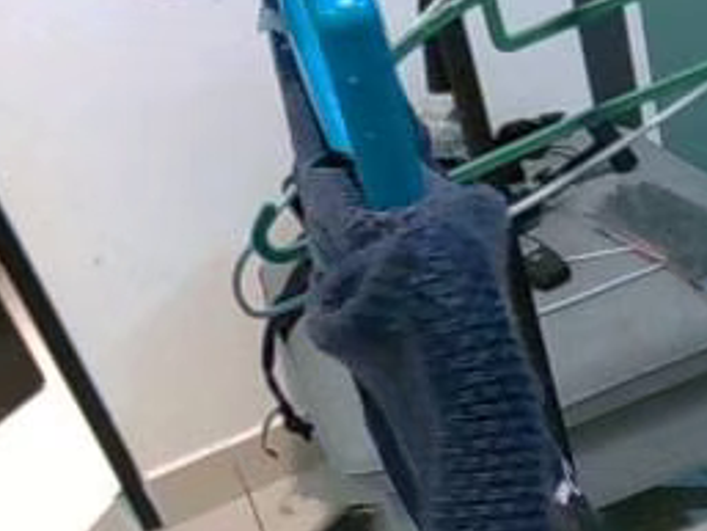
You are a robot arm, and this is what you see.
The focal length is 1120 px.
Camera distance of the grey stool located at (697, 337), in m?
Close to 1.041 meters.

Find the depth of the surface at (697, 356). In m, please.
Estimated at 1.034 meters.

Which of these two is further from the camera: the surface at (480, 196), the surface at (667, 306)?
the surface at (667, 306)

Determine whether the surface at (191, 452) is positioned farther from the camera than the surface at (458, 364).
Yes.

please estimate depth for the surface at (72, 364)
In m, please.
About 1.273 meters from the camera.

How far back from the lens is the surface at (259, 419), in m?
It's about 1.350 meters away.

